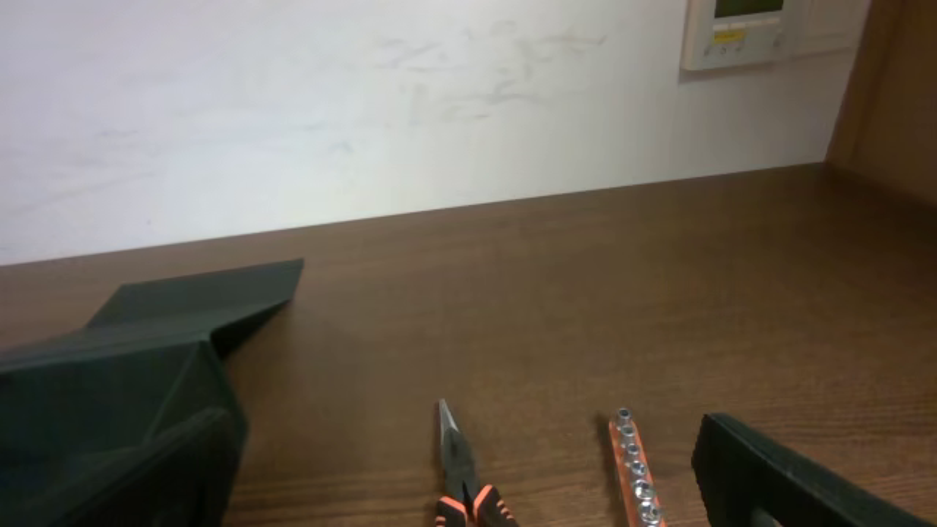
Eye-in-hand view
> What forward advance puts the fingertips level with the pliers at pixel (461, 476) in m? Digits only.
0.127
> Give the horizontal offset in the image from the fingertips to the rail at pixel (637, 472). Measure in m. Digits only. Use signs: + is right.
0.096
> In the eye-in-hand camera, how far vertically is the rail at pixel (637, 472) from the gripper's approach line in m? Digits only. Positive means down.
0.144
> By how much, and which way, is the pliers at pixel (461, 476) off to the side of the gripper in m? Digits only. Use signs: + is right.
-0.002
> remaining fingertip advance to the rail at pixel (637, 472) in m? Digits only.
0.119
